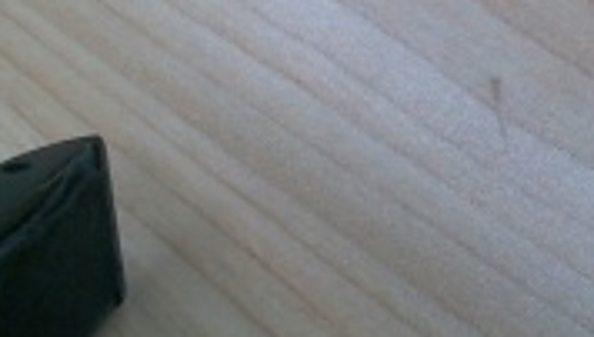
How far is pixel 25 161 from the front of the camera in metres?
0.081

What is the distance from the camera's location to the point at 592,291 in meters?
0.093

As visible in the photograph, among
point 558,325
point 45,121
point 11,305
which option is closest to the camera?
point 11,305

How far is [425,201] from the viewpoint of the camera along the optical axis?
0.101 m

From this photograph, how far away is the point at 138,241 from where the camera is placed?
0.343ft

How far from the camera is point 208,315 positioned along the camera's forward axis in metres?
0.100

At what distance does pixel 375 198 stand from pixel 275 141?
1.7 centimetres

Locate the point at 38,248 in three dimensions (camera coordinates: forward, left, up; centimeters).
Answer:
(7.2, 2.3, -0.7)

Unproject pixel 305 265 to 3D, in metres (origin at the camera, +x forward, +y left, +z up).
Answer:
(0.100, -0.002, -0.013)

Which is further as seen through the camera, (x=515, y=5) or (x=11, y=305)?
(x=515, y=5)

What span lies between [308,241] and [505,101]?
36 millimetres

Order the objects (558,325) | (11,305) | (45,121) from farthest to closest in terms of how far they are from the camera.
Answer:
(45,121) → (558,325) → (11,305)

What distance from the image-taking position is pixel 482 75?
107mm

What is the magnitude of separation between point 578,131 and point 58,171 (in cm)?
6.9

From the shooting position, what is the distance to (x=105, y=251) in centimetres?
8.6

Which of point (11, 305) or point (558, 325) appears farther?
point (558, 325)

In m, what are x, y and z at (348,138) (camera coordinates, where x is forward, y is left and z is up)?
(0.106, -0.008, 0.004)

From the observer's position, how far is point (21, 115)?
0.115 m

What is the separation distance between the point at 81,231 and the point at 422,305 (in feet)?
0.142

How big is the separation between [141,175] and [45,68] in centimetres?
2.5

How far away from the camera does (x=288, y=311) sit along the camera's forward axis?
98 mm
